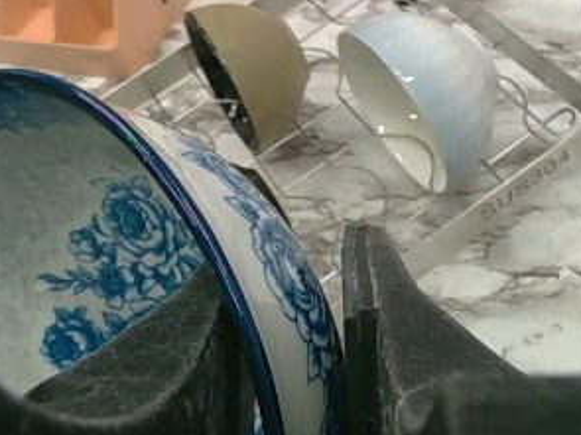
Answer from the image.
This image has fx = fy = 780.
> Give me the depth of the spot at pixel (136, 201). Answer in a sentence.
Measured from the camera, the spot at pixel (136, 201) is 6.5 in away.
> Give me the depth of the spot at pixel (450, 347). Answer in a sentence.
Measured from the camera, the spot at pixel (450, 347) is 3.4 in away.
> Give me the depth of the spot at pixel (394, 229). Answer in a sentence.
Measured from the camera, the spot at pixel (394, 229) is 21.2 in away.
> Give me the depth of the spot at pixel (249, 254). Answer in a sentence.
Measured from the camera, the spot at pixel (249, 254) is 4.3 in away.
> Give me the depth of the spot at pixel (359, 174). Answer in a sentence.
Measured from the camera, the spot at pixel (359, 174) is 22.7 in away.
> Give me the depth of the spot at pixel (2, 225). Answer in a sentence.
Measured from the camera, the spot at pixel (2, 225) is 6.9 in away.
